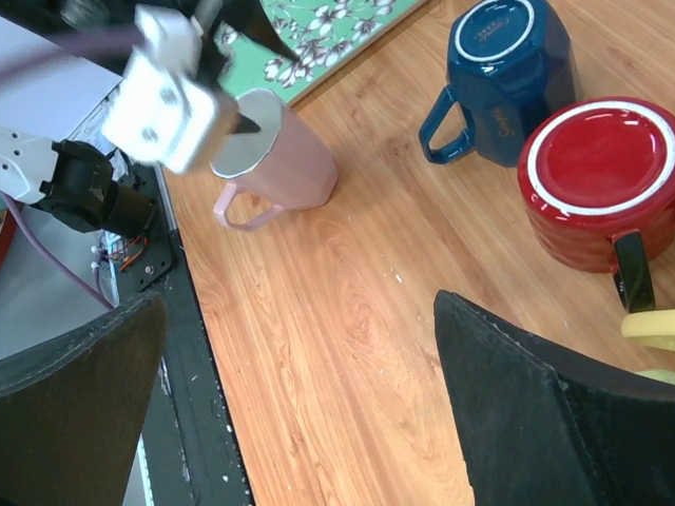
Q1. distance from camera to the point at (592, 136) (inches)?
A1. Maybe 10 inches.

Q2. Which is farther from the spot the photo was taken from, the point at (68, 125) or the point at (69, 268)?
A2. The point at (68, 125) is further.

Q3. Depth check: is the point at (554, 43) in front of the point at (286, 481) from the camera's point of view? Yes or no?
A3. Yes.

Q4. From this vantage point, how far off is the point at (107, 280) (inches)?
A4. I'd estimate 23 inches.

